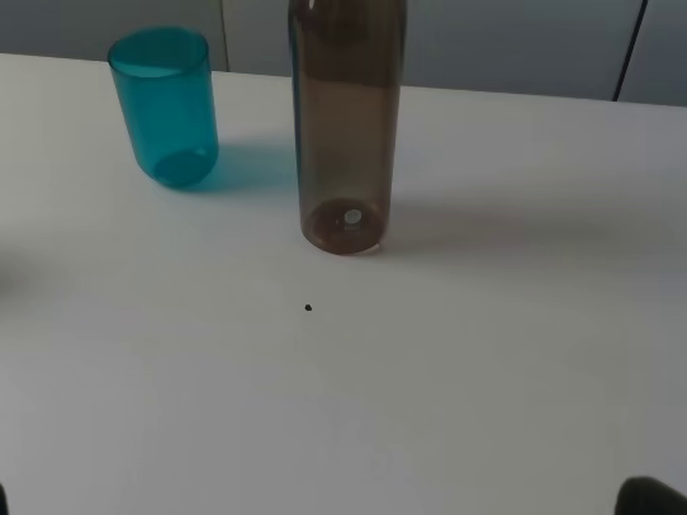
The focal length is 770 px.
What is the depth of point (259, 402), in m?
0.453
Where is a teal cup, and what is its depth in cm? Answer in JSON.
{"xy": [166, 105], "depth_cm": 53.7}
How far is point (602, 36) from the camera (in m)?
0.732
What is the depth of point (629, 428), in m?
0.437
